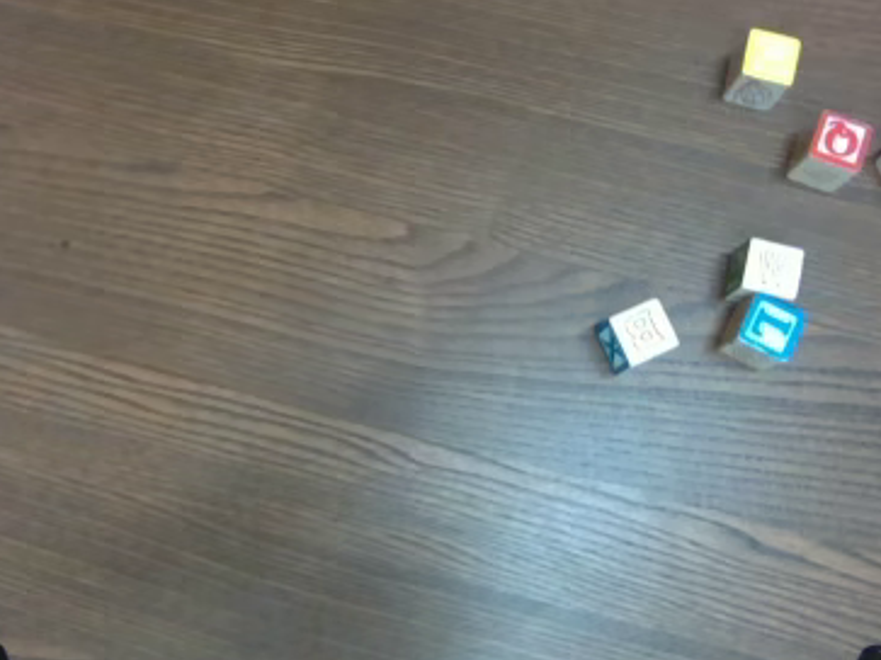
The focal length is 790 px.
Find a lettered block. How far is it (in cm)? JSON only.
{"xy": [763, 71], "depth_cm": 44.9}
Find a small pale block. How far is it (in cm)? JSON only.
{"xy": [639, 336], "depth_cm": 42.8}
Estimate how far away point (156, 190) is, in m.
0.468
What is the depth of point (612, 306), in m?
0.461
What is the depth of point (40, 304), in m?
0.458
